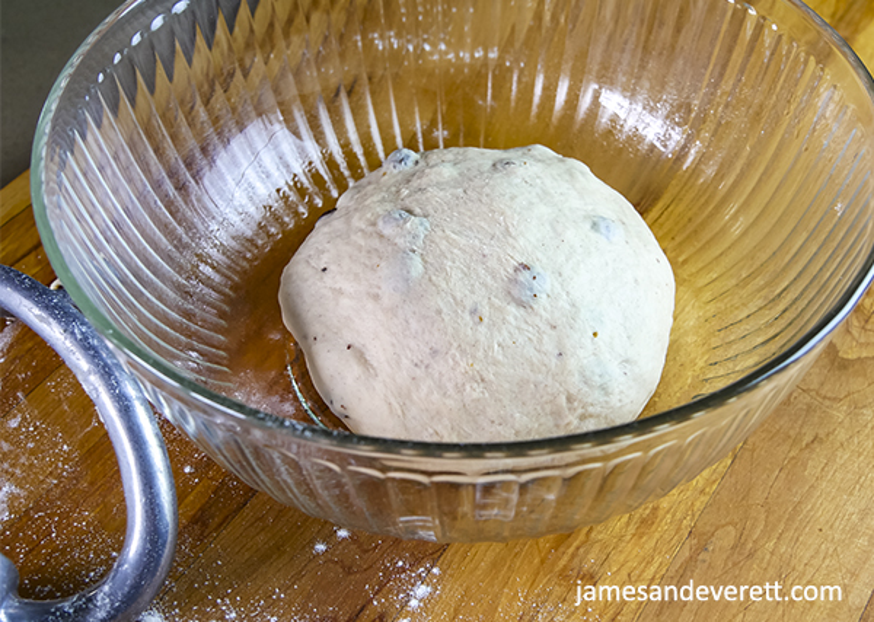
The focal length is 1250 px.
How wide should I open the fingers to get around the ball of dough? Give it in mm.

about 140 millimetres

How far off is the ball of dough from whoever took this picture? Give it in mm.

about 436 millimetres

